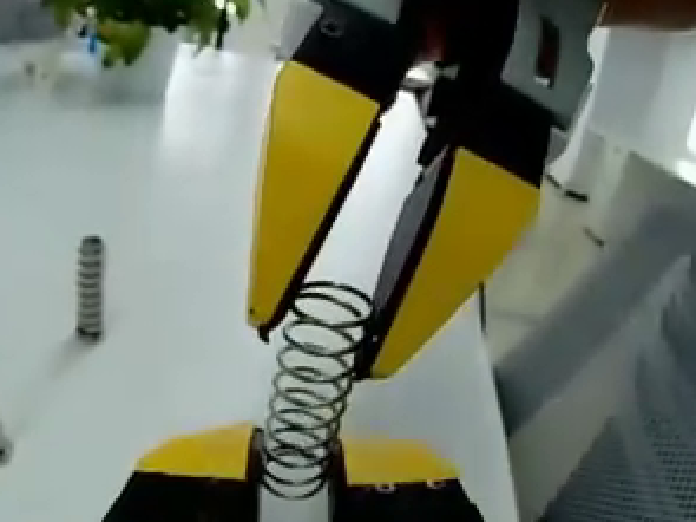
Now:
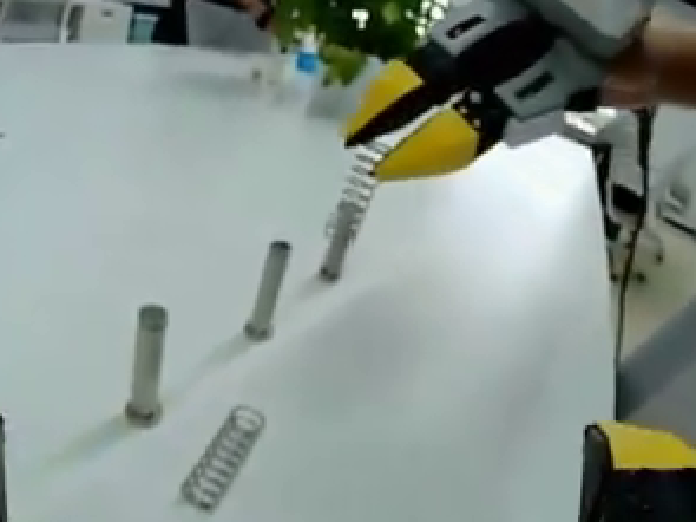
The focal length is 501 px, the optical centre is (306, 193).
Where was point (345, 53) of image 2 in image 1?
[125, 28]
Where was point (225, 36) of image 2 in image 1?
[15, 28]
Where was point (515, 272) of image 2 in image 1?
[342, 268]
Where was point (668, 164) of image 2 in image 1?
hidden
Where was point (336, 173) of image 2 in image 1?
[112, 174]
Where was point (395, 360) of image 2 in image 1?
hidden
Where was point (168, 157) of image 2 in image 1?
out of view
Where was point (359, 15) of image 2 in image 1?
out of view
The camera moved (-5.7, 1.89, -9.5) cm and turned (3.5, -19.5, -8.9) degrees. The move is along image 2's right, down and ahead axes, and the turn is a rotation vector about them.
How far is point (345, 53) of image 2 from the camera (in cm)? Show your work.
In image 1: (125, 28)
Lens distortion: too large to triangulate
Depth ~ 87.0 cm
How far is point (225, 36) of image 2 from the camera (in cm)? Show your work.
In image 1: (15, 28)
Lens distortion: too large to triangulate
Depth ~ 149.4 cm
